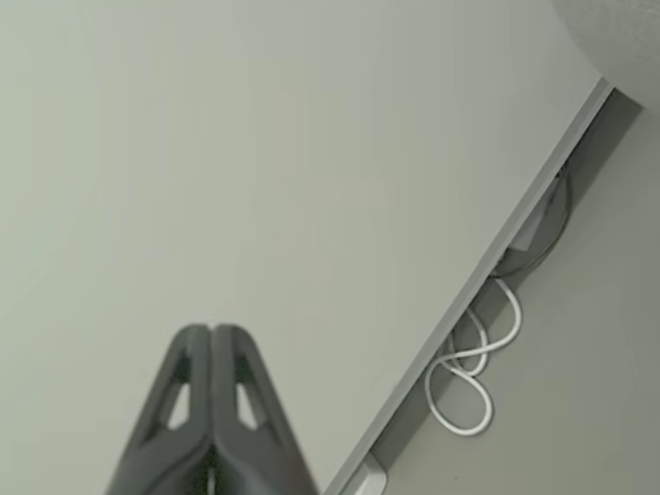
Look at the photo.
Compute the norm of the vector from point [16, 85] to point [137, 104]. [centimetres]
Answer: 12.3 cm
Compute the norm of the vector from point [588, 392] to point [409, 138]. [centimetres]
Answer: 32.8 cm
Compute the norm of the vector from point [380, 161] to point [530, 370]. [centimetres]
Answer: 30.5 cm
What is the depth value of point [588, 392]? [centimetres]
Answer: 71.5 cm
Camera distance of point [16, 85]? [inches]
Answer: 25.0 in
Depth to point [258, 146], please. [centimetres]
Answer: 71.6 cm
